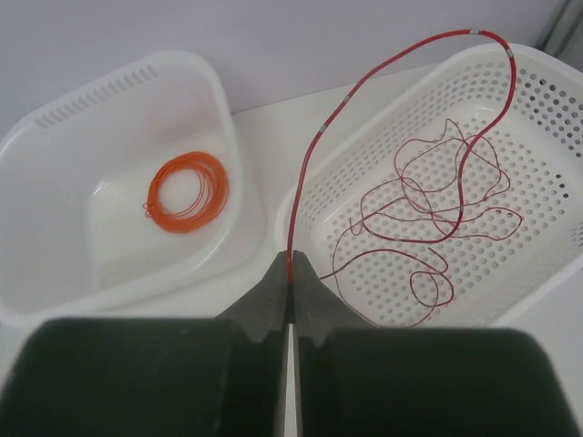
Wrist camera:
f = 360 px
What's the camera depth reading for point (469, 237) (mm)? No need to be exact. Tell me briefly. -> Depth: 422 mm.
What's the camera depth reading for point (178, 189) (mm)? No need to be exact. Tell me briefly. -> Depth: 557 mm.
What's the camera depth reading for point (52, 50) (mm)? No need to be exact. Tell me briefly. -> Depth: 435 mm.
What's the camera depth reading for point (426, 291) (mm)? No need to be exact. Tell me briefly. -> Depth: 415 mm.
